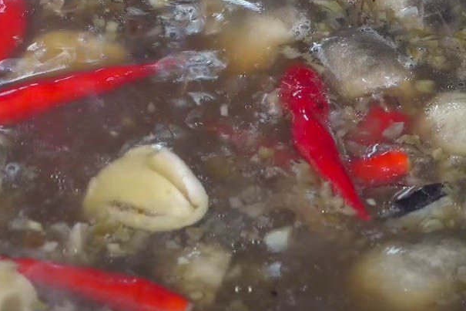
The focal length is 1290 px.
Input: Is the mushroom slice at [146, 191]'s width bigger than 39 mm? Return JSON.
Output: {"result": false}
Input: Whats the length of the mushroom slice at [146, 191]
I need it in mm. Return JSON.
Output: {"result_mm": 30}
